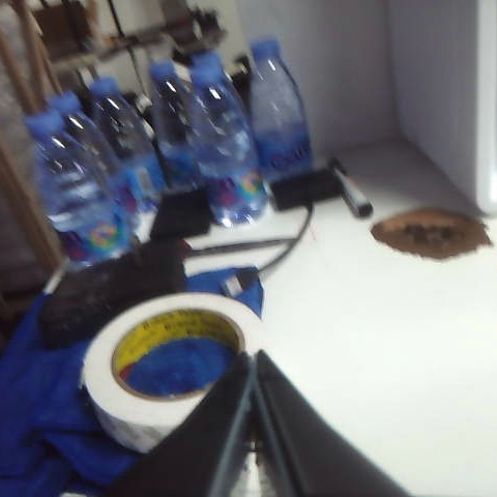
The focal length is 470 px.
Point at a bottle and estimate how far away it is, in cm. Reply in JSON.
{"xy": [278, 109], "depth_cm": 54.6}
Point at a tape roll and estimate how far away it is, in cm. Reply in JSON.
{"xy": [137, 418], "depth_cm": 26.3}
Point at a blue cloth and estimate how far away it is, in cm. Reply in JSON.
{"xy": [31, 439], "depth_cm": 30.7}
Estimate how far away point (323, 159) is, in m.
0.649
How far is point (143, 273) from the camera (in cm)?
40.5
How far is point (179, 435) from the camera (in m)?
0.067
